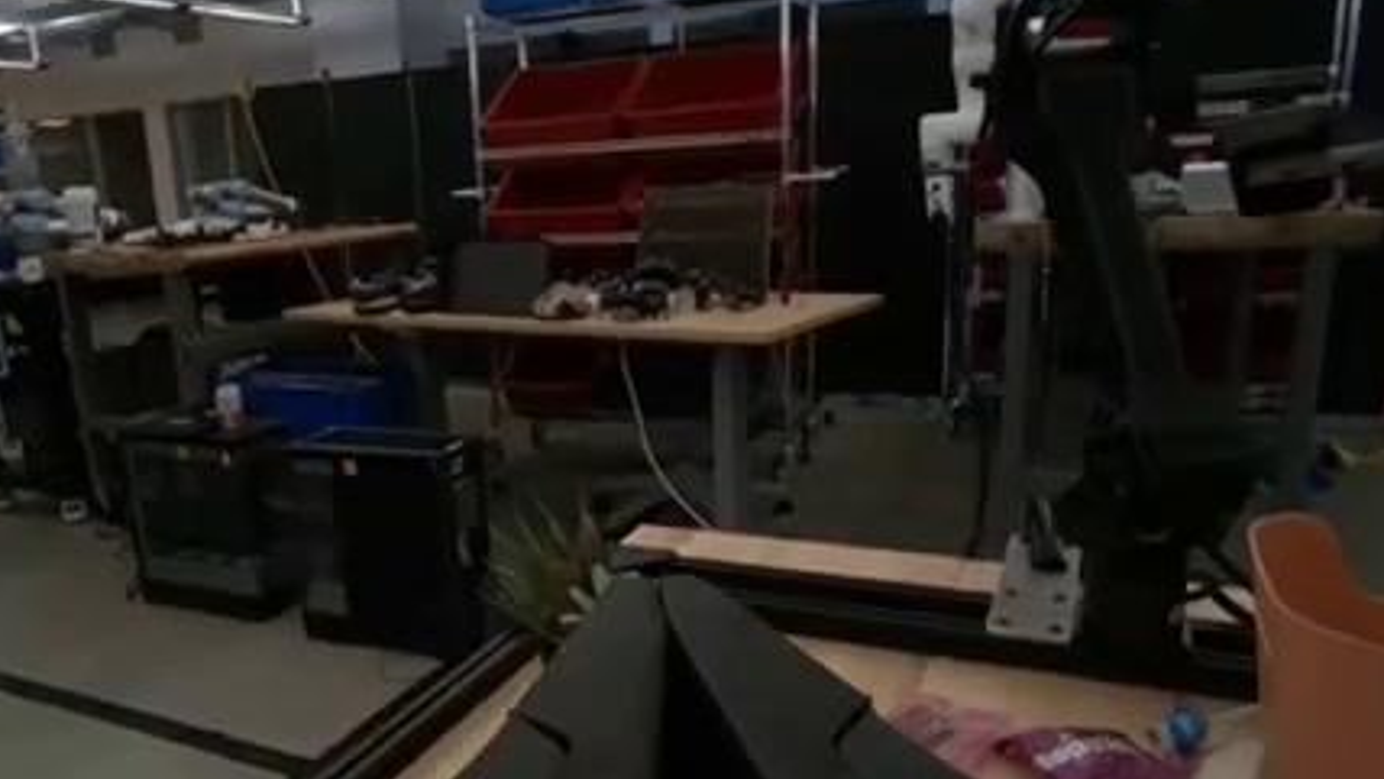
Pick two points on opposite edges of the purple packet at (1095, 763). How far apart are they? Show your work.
Physical size ≈ 7.7 cm
Opposite edges: (1016, 761), (1171, 765)
Size in pixels = √((1171 − 1016)² + (765 − 761)²) = 155 px
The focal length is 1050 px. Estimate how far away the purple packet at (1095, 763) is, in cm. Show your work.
Distance = focal length × physical size / size in pixels = 1050 × 7.7 / 155 = 52.2 cm
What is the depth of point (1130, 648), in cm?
63.1
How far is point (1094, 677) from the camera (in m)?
0.64
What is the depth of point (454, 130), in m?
4.14
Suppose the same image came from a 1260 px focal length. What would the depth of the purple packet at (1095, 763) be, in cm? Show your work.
Distance = focal length × physical size / size in pixels = 1260 × 7.7 / 155 = 62.6 cm
